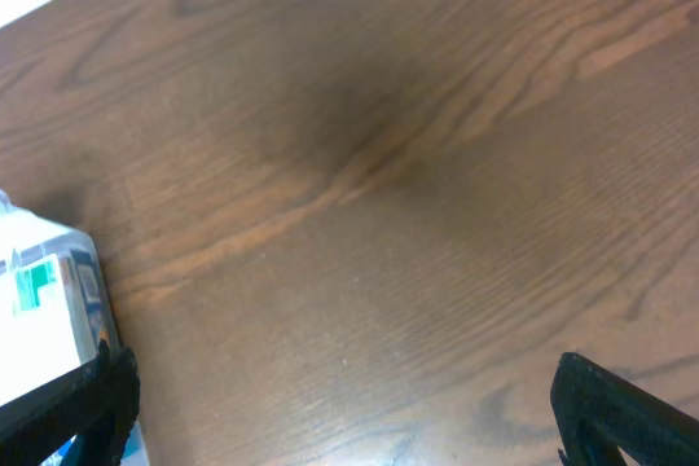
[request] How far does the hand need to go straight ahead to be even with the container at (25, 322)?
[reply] Roughly 17.9 centimetres.
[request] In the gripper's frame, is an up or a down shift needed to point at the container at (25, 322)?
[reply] Down.
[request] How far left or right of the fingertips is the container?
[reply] Left 23.8 centimetres.
